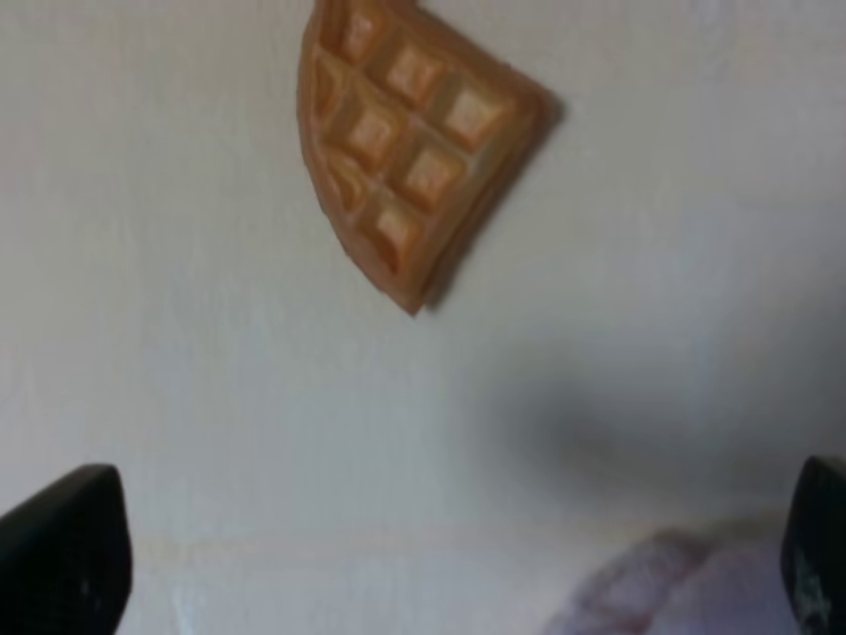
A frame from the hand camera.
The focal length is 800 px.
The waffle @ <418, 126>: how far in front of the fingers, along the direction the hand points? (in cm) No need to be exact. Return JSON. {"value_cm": 16}
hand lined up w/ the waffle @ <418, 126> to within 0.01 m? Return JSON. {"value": false}
